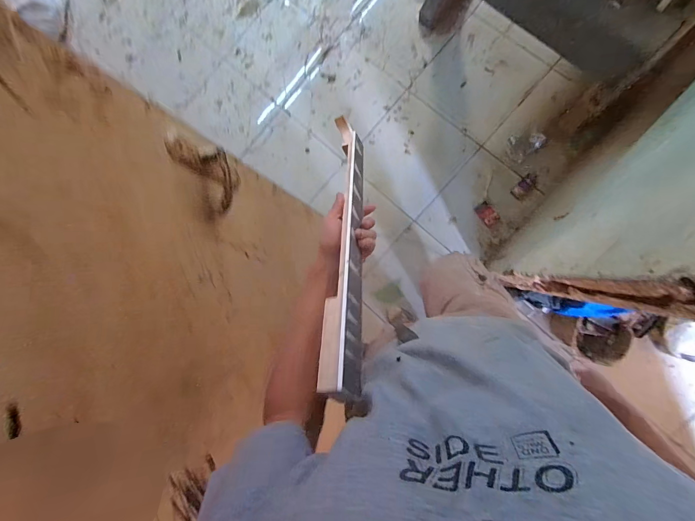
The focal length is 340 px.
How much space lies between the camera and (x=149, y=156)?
387 mm

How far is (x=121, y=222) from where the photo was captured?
1.119 ft

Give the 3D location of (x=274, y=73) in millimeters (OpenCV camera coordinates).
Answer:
(-329, -838, 1529)

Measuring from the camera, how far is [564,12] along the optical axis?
806 mm

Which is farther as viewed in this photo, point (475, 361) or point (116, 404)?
point (475, 361)

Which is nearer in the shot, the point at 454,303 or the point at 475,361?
the point at 475,361

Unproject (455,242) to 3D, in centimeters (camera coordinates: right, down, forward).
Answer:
(43.2, -7.3, 136.6)

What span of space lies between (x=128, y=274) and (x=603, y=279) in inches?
24.40

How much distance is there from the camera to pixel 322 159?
147.7 cm

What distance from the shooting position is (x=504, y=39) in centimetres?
133.5

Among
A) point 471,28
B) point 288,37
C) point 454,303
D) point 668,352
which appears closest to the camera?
point 454,303

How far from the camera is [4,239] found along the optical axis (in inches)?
9.78

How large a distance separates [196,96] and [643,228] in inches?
67.65

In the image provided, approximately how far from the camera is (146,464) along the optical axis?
0.347 metres

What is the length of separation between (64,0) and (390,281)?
2.152 metres

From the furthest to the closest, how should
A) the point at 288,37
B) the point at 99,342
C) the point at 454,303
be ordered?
the point at 288,37, the point at 454,303, the point at 99,342

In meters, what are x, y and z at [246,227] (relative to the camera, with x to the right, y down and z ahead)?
(-0.178, -0.058, 0.601)

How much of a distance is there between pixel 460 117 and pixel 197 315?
1.308 metres

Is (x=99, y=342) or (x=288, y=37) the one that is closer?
(x=99, y=342)

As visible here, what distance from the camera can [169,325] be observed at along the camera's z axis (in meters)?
0.394

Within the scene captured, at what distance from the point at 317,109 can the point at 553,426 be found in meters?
1.492

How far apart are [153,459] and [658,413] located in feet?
5.024

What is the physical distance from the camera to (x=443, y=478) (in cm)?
23.0
